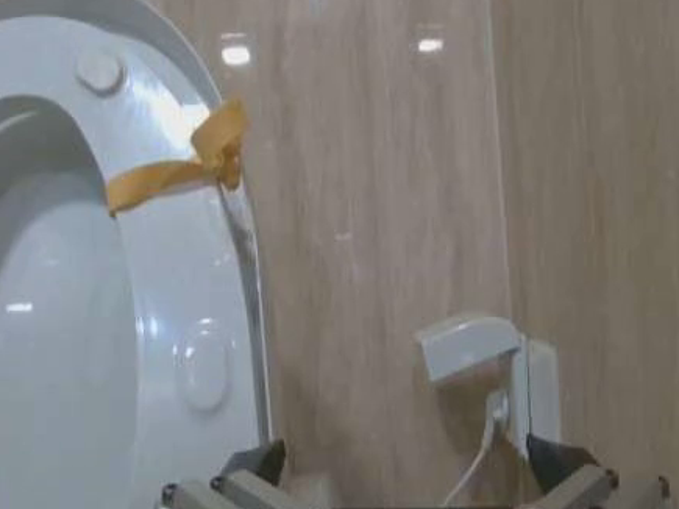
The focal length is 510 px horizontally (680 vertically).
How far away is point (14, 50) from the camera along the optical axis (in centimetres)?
42.0

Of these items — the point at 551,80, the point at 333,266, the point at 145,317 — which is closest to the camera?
the point at 145,317

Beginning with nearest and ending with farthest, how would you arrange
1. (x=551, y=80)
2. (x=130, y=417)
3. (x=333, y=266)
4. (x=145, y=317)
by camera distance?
(x=145, y=317) → (x=130, y=417) → (x=551, y=80) → (x=333, y=266)

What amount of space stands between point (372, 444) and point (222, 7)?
0.510 m

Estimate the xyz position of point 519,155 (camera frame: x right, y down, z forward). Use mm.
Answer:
(234, -97, 639)

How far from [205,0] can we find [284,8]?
11.3 cm

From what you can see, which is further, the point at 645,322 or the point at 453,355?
the point at 453,355

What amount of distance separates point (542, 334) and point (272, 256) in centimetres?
36.6

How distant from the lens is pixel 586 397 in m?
0.470

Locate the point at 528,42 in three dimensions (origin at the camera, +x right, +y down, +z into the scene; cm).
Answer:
(22.7, -19.1, 59.4)

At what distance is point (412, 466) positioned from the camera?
2.224ft

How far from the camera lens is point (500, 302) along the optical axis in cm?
69.7

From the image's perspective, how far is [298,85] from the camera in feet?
2.410

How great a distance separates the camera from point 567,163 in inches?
19.62

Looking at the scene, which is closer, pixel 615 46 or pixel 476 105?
pixel 615 46

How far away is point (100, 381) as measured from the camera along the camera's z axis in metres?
0.414

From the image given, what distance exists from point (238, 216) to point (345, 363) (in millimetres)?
358

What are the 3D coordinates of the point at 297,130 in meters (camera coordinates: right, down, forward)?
(-0.057, -0.131, 0.727)

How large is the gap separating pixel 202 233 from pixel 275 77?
1.352ft

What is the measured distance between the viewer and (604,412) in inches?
17.03

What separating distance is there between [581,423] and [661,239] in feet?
0.648

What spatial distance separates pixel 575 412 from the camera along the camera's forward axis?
19.52 inches
